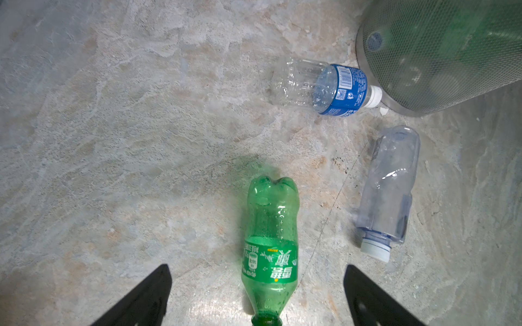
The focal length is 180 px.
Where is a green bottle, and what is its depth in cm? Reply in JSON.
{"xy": [269, 277], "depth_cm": 17.5}
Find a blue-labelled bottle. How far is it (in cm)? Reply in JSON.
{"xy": [332, 88], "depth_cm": 23.8}
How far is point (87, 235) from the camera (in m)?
0.20
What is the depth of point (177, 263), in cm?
21.1
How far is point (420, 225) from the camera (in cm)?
30.2
